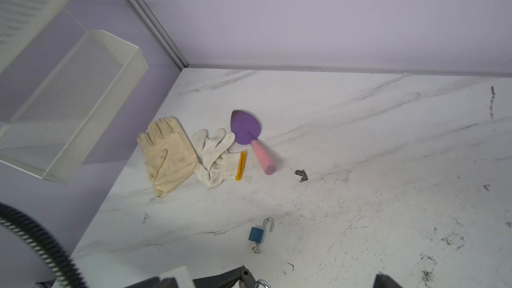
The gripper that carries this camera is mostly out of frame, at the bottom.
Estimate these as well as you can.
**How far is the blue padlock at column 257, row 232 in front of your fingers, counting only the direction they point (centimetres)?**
Something like 24.5 centimetres.

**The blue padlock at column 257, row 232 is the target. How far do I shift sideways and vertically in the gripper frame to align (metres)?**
It's 0.027 metres left and 0.197 metres down in the gripper's frame.

